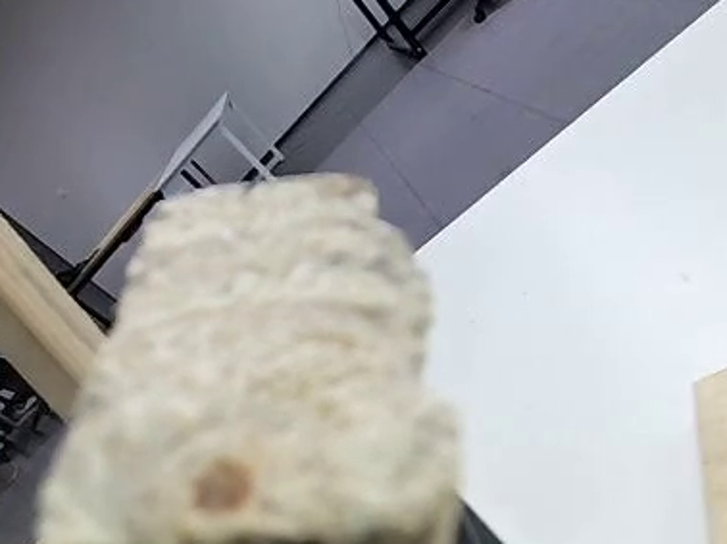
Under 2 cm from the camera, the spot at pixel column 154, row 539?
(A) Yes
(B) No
B
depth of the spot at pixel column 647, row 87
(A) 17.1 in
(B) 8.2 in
A
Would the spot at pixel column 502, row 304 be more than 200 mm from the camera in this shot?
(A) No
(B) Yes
B
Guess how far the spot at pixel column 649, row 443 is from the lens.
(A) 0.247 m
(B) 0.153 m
A
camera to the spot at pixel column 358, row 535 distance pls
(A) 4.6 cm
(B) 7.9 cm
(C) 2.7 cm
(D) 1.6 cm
A
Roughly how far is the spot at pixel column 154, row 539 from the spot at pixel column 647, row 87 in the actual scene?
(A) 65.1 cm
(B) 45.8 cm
B
